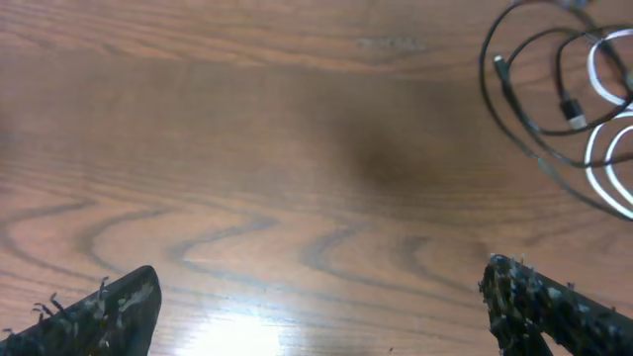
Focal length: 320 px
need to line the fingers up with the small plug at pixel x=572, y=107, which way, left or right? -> right
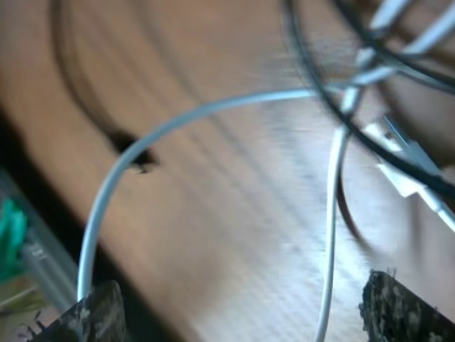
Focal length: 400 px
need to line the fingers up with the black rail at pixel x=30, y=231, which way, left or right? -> left
